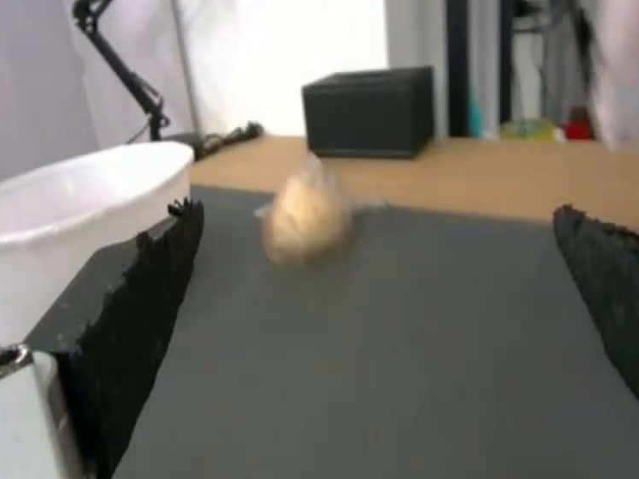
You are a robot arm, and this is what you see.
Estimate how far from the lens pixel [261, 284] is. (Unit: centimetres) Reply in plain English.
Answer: It's about 44.0 cm away.
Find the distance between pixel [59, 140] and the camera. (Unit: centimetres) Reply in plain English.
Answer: Looks like 114.9 cm.
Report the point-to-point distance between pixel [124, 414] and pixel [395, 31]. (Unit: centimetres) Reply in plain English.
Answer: Best guess: 77.8 cm.
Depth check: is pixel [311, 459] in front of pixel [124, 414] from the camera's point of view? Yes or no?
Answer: No
